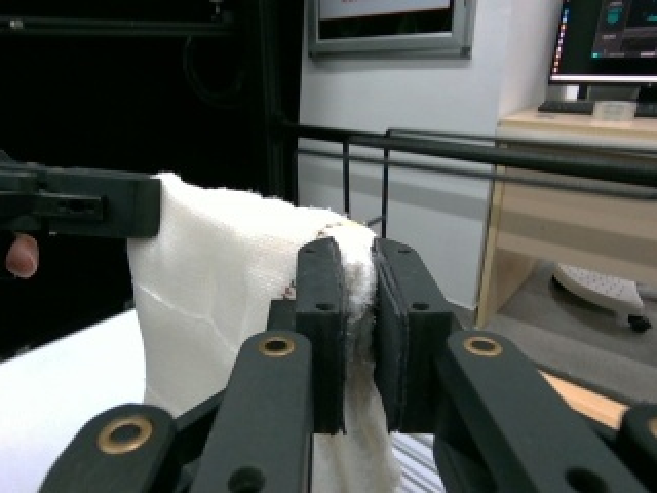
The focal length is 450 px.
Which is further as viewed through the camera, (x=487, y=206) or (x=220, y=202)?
(x=487, y=206)

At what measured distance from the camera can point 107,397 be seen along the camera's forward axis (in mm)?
449

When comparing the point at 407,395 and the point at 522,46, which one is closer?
the point at 407,395

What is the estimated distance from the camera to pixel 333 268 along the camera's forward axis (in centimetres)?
9.3

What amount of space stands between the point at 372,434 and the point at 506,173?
143.2cm

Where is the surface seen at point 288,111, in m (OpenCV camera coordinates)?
(-0.146, -0.489, 1.617)

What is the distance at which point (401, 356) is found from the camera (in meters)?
0.078

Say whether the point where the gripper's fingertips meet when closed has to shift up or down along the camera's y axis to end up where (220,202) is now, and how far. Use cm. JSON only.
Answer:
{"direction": "up", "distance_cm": 2.2}

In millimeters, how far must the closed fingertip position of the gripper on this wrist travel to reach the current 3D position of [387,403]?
37

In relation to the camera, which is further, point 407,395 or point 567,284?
point 567,284

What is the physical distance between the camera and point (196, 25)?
135.8cm

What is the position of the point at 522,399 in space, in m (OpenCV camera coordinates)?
(0.025, 0.020, 0.058)

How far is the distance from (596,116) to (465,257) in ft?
1.872

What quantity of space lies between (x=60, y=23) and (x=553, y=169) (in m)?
1.231

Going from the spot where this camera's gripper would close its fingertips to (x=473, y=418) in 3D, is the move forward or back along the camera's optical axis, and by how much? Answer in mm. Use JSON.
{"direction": "back", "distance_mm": 53}

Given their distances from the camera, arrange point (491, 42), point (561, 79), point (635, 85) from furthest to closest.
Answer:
1. point (561, 79)
2. point (635, 85)
3. point (491, 42)

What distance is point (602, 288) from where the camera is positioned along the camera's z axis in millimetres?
1663

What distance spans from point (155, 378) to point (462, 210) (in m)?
1.426

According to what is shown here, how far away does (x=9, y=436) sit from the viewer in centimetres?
40.0

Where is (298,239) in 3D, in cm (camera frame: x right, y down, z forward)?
(-0.8, -0.2, 11.7)

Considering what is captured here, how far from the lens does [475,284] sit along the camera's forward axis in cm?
155.9

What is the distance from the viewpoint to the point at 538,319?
1681 millimetres

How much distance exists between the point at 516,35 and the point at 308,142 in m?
0.827

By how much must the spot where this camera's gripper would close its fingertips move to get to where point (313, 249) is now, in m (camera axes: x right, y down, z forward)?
(-0.009, -0.006, -0.009)

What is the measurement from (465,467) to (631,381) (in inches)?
63.81

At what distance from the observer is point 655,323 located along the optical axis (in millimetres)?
1635

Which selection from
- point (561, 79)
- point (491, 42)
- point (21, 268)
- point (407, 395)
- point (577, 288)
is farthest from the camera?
point (577, 288)
